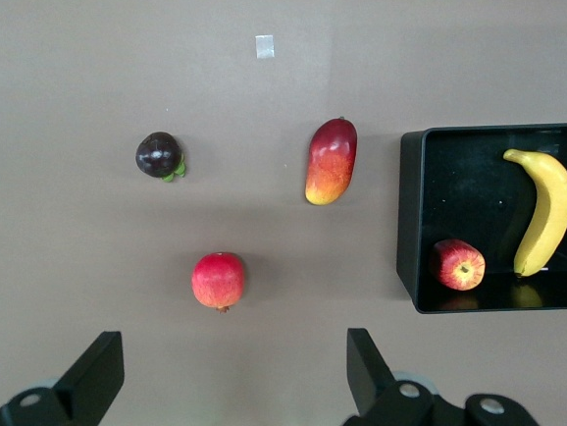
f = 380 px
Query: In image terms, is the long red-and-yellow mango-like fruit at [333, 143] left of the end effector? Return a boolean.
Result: False
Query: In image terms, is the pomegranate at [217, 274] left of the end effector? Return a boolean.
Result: True
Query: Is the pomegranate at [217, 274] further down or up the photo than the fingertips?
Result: Up
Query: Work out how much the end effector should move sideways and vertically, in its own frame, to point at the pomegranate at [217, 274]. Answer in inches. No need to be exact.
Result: Left by 2 in, down by 3 in
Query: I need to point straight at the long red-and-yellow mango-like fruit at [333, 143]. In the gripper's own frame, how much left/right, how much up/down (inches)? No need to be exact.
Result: Right by 4 in, up by 4 in
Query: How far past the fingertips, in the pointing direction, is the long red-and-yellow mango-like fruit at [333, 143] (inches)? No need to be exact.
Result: 13 in
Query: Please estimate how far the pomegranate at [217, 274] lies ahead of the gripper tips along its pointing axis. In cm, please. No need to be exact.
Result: 35 cm
